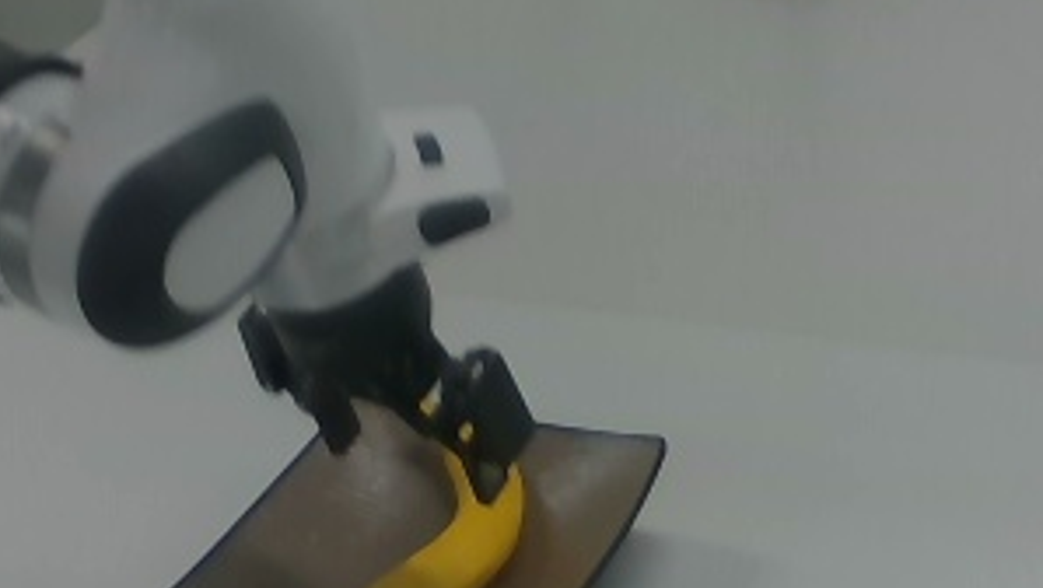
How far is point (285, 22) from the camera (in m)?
0.82
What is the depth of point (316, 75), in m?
0.84
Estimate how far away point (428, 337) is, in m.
0.98
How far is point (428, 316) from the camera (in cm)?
97.7
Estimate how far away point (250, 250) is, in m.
0.83
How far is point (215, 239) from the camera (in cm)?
81.2
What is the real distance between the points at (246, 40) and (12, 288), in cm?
13.4
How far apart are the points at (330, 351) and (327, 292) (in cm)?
4.6
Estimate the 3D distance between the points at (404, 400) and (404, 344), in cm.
4.1
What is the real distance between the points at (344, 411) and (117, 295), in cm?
29.5
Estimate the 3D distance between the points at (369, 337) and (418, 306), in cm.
3.0
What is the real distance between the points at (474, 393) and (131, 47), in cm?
24.6
